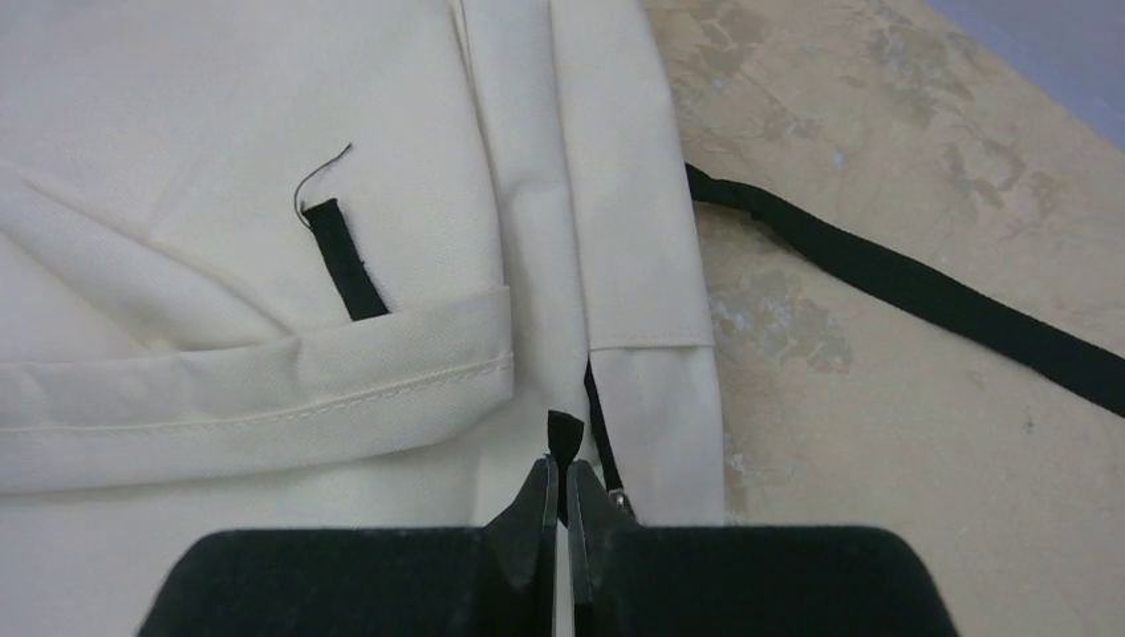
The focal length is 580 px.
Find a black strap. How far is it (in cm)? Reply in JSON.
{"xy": [929, 297], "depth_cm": 27.0}
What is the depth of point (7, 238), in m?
0.195
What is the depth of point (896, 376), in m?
0.263
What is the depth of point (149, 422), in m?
0.164
